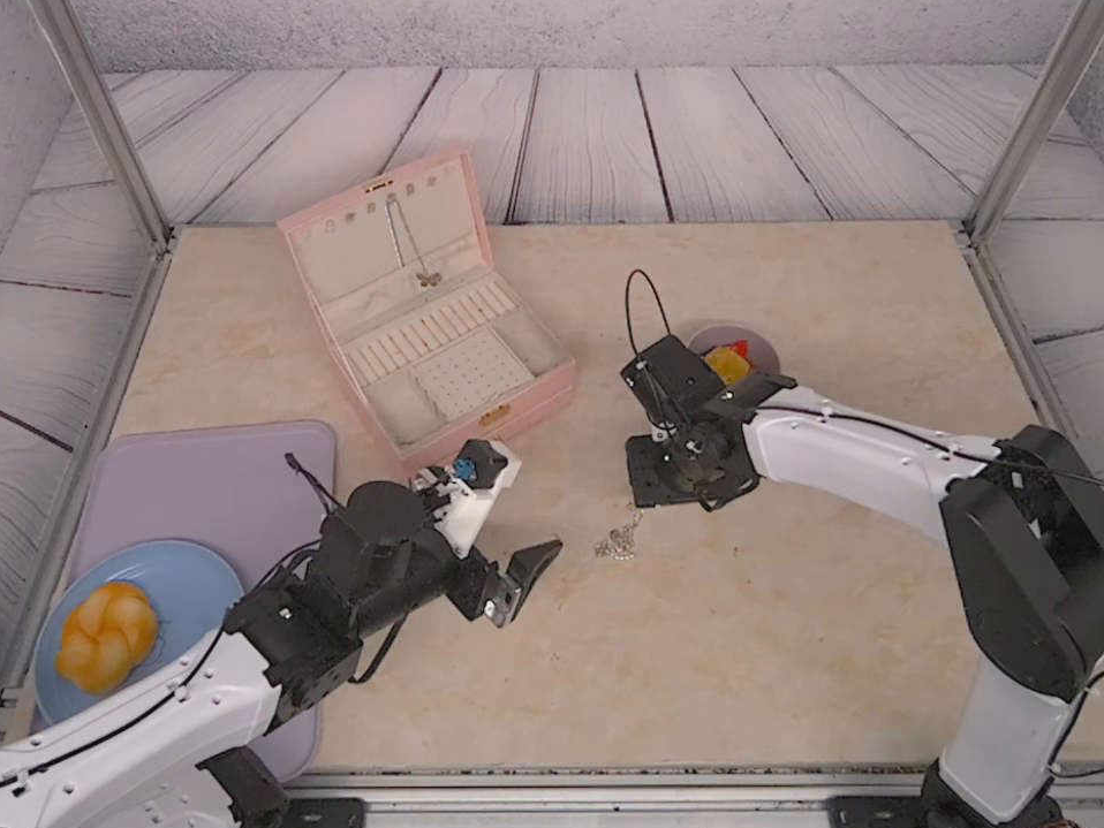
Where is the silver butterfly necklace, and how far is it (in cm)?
(393, 205), 97.8 cm
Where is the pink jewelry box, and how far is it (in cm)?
(431, 349), 101.8 cm
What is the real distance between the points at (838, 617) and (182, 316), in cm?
86.3
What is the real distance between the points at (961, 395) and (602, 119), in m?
0.561
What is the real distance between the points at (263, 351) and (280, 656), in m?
0.570
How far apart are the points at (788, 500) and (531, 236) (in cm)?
50.2
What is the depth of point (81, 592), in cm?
86.7
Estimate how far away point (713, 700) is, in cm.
83.1
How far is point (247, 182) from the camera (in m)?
1.215
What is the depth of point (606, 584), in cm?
90.3
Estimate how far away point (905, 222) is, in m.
1.264
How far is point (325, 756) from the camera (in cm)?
80.2
